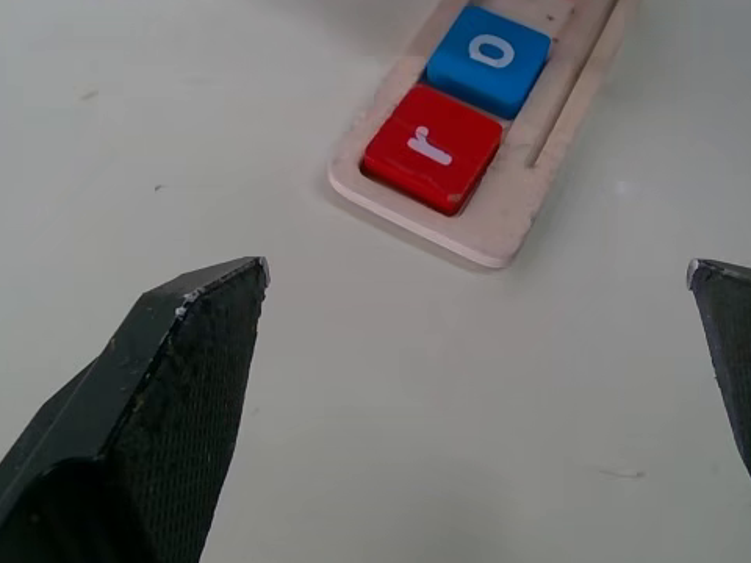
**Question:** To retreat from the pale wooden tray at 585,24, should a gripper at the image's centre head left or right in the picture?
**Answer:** Left.

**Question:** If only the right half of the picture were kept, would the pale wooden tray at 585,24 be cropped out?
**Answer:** No.

